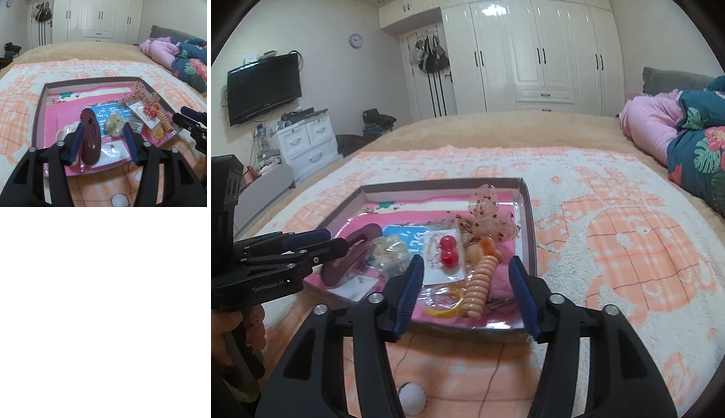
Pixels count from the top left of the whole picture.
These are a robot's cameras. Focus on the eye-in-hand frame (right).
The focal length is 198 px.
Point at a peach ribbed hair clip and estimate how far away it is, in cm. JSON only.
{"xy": [479, 286], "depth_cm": 14.9}
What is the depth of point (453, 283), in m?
0.161
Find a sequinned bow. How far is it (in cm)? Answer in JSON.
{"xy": [486, 211], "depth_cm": 22.3}
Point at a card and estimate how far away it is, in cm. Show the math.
Position in the image: (449, 252)
Endpoints: (448, 234), (449, 268)
Size in the image = √((449 - 448)² + (268 - 234)²) = 34 px
Real size ≈ 3.2 cm
Distance from the camera = focal length · real size / size in the image = 198 · 3.2 / 34 = 18.6 cm
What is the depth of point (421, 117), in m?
3.127
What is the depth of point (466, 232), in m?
0.204
